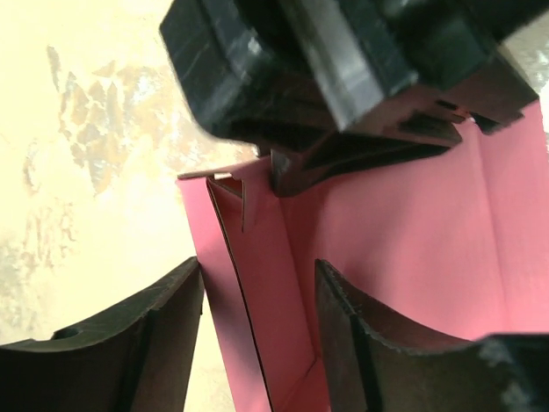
Okay, pixel (515, 401) versus the paper box at (255, 285): which one's closer to the camera?

pixel (515, 401)

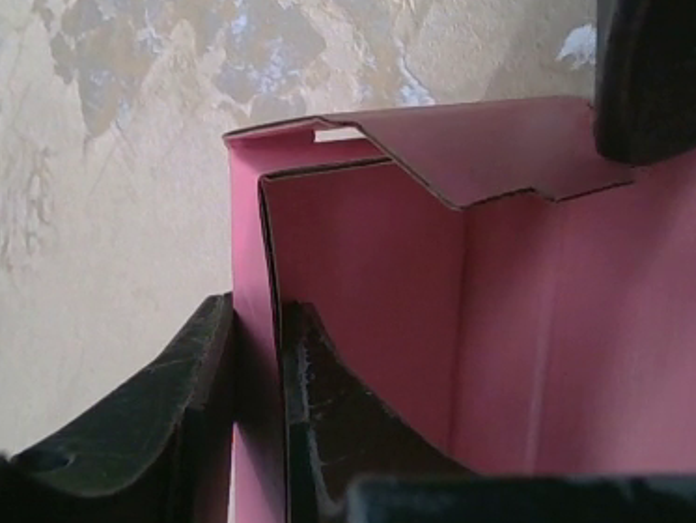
Okay, the box at (665, 301) versus pixel (288, 367): which one's closer to the camera?

pixel (288, 367)

